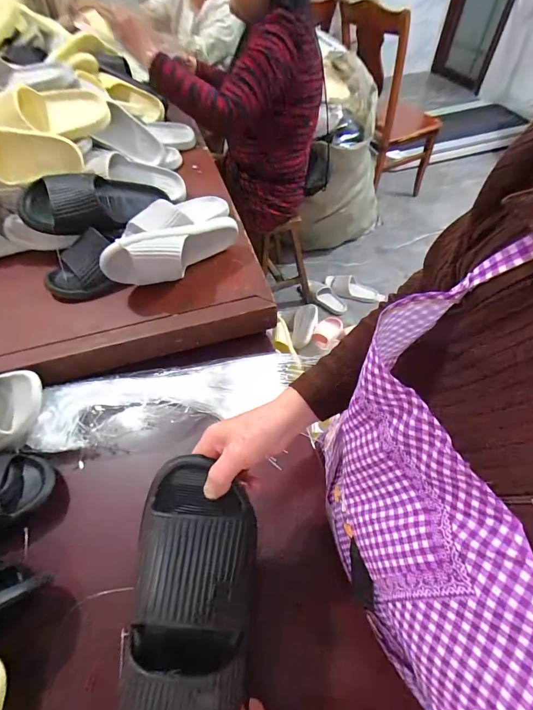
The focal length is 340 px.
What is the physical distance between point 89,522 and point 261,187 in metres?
1.115

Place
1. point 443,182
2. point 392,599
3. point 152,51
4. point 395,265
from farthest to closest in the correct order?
point 443,182, point 395,265, point 152,51, point 392,599

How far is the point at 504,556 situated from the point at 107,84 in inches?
52.09

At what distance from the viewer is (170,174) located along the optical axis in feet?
2.591

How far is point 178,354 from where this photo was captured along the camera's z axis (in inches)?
25.63

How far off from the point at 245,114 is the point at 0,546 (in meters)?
1.108

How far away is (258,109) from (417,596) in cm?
114.2

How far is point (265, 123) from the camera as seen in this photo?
102.9 centimetres

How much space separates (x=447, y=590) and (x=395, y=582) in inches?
1.45

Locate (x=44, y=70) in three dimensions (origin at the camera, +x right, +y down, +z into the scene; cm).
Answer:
(-47.4, -60.6, 74.9)

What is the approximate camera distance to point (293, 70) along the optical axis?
3.139 feet

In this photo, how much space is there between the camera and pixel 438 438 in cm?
17.9

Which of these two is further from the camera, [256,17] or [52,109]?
[256,17]

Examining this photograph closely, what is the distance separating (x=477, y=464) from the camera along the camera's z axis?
0.185 meters

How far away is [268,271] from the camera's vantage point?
167.4cm

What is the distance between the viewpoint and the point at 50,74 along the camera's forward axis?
73.8 centimetres

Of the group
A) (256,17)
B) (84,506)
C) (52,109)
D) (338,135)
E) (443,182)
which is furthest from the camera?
(443,182)

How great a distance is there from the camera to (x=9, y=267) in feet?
2.259

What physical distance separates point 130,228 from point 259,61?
0.603 meters

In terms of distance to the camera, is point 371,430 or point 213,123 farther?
point 213,123

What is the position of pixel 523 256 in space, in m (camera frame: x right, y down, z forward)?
(0.125, -0.048, 0.167)

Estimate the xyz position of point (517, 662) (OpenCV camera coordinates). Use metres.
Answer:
(0.117, 0.143, 0.156)

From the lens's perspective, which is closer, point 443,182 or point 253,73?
point 253,73
